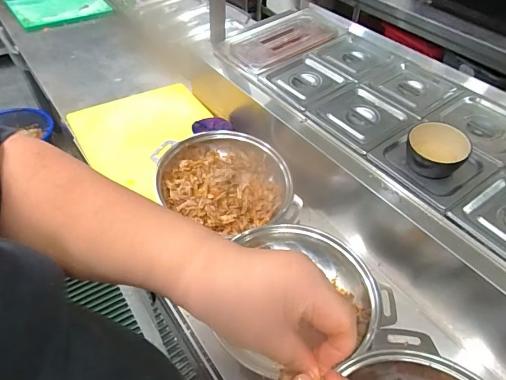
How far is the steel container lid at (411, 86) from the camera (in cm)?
86.5
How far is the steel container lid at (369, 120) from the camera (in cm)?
79.9
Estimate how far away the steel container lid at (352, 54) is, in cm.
95.3
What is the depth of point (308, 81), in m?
0.881
